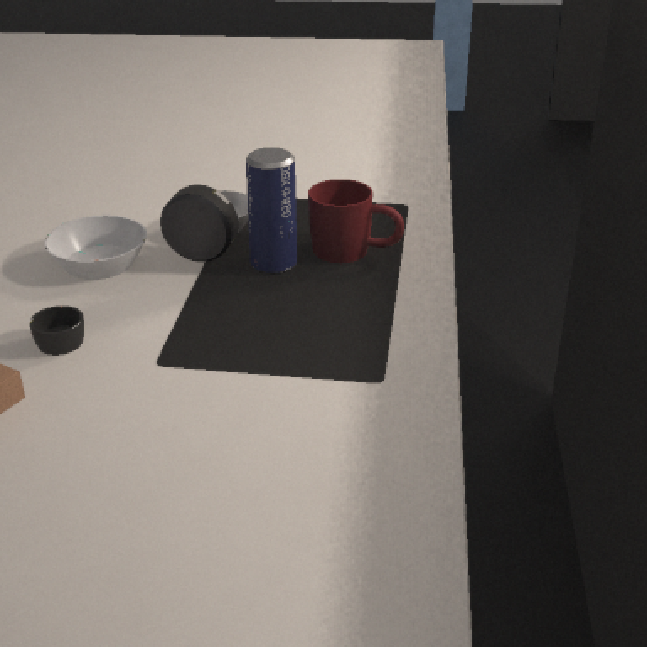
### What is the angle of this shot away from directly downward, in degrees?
58°

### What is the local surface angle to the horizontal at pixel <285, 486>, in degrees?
0°

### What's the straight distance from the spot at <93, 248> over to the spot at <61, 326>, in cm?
18cm

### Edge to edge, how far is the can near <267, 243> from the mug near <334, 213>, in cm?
2cm

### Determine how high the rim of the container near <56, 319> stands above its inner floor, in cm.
2cm

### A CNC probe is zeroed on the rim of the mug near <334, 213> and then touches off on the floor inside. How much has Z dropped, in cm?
7cm

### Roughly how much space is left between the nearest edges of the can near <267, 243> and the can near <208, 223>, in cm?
2cm

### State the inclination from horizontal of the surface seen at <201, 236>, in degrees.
90°

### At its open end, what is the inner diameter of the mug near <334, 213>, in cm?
7cm

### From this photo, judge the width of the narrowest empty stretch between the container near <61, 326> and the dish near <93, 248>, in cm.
8cm

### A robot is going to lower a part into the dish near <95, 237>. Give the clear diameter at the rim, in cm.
11cm

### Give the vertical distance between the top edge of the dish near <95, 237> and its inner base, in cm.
3cm

